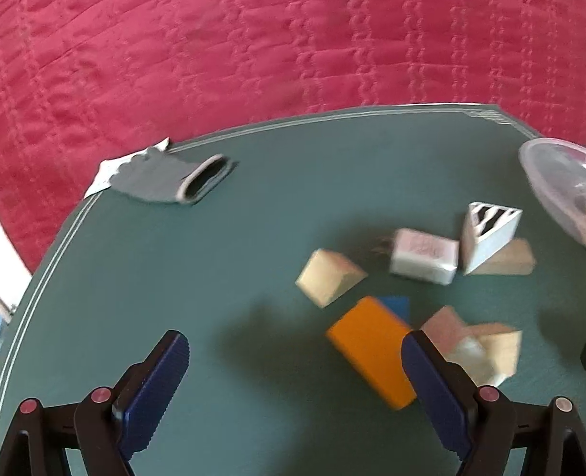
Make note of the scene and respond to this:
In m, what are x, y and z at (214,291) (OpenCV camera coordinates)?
(-0.058, 0.039, 0.210)

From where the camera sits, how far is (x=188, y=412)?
141 mm

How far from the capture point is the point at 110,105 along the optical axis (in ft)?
1.35

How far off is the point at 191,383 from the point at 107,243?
210mm

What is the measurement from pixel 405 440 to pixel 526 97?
0.72 metres

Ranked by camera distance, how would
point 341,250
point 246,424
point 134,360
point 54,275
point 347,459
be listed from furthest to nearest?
point 54,275 → point 341,250 → point 134,360 → point 246,424 → point 347,459

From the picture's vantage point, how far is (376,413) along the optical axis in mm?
129

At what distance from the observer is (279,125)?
0.44 metres

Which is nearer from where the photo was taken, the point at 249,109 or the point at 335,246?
the point at 335,246

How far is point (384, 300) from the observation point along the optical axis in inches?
5.94

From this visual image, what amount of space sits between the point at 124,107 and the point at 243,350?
0.47 m

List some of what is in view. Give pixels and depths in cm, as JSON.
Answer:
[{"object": "green table", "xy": [276, 211], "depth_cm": 27.2}, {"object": "orange block", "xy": [371, 357], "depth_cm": 12.8}, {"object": "plain wedge", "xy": [328, 275], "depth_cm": 18.8}, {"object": "grey glove", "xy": [173, 178], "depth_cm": 32.5}, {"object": "white zebra-striped wedge", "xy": [488, 228], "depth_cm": 15.6}, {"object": "white charger", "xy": [423, 255], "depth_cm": 17.7}]

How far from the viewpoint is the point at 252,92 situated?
0.45 meters

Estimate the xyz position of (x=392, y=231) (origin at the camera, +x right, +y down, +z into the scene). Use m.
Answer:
(0.080, -0.006, 0.230)

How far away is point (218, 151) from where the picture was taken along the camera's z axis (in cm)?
40.4

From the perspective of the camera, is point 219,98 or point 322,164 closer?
point 322,164

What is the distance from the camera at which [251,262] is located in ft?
0.74

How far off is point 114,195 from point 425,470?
0.46m
